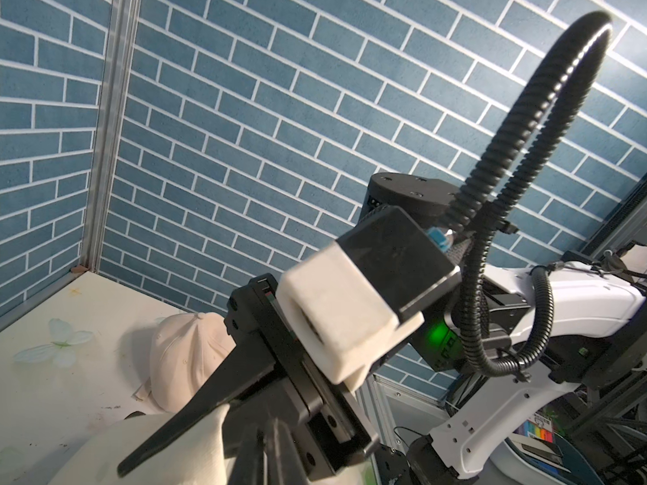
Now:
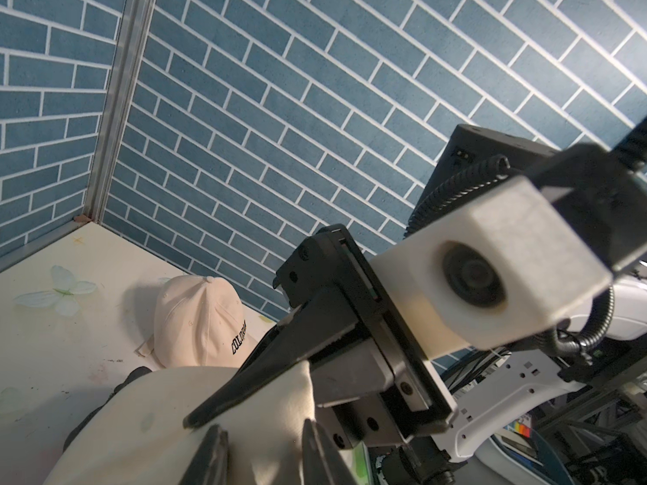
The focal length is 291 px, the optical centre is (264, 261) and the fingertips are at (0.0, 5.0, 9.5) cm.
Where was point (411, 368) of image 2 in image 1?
[334, 401]
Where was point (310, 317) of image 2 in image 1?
[233, 363]
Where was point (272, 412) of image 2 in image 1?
[190, 455]
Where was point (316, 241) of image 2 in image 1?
[242, 292]
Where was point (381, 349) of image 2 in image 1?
[297, 387]
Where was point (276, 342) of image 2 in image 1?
[204, 388]
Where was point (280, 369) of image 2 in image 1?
[201, 414]
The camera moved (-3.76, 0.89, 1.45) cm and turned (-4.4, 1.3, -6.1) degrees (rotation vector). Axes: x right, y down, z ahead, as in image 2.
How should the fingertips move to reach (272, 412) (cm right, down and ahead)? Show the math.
In image 1: (190, 455)
Lens distortion: small
With the camera's turn undone = (190, 455) rotated by (4.4, -1.3, 6.1) degrees = (168, 417)
Parallax in x = 168 - 272 = -104 px
Pixels from centre = 168 - 264 = -96 px
Depth = (focal length · move right - pixels from centre · move ahead) / parallax = (291 · (-3.76) - (-96) · 1.45) / (-104) = (-1094.16 - (-139.2)) / (-104) = -954.96 / (-104) = 9.2 cm
Right of the camera ≈ 0.2 cm
Down from the camera ≈ 4.4 cm
Offset = (right, down, depth) - fingertips = (0.2, 4.4, 9.2) - (0.0, 5.0, 9.5) = (0.2, -0.6, -0.3) cm
Would the fingertips close on that exact spot? yes
